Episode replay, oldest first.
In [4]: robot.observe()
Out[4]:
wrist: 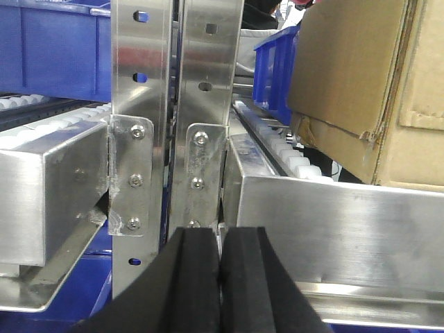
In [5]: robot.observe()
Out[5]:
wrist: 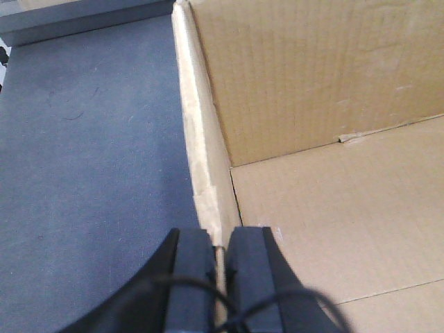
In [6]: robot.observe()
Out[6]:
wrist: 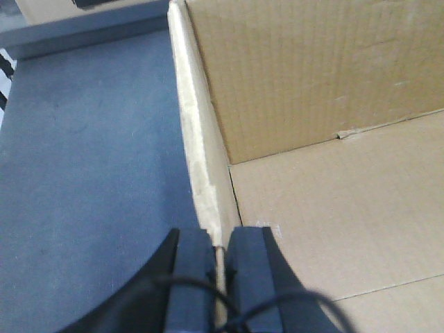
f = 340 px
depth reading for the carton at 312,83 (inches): 11.1
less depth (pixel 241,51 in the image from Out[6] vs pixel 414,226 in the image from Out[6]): pixel 241,51 in the image from Out[6]
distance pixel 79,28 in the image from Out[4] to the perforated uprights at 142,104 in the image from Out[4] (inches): 17.8
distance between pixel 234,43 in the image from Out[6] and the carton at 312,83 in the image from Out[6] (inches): 3.2
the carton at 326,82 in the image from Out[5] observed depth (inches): 11.1
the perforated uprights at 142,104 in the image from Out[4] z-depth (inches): 12.3
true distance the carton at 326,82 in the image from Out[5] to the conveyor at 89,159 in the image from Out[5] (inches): 17.5
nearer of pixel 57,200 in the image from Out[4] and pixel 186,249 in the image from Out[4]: pixel 186,249 in the image from Out[4]
